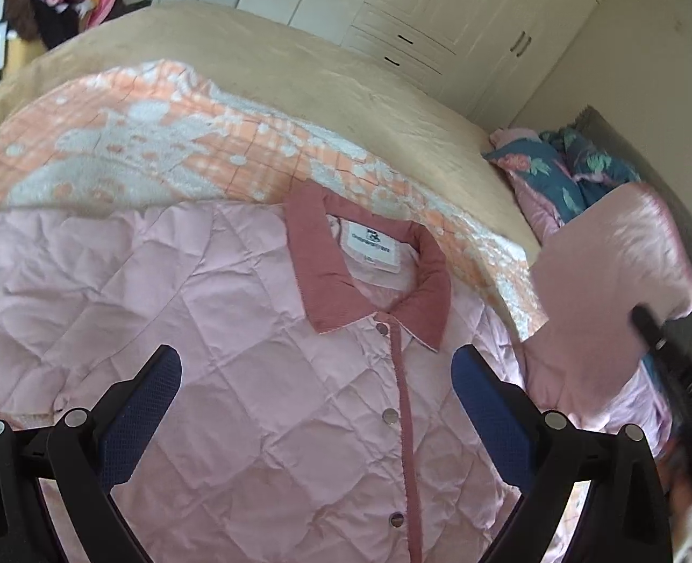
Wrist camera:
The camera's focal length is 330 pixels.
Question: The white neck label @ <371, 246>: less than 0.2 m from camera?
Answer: no

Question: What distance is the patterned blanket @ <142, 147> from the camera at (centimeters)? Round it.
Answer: 33 cm

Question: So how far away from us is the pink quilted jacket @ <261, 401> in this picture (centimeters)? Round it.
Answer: 24 cm

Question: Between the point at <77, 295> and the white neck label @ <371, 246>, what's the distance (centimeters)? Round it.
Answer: 32 cm

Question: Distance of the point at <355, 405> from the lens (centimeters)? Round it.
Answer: 28 cm

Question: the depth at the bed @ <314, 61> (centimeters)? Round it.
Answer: 88 cm

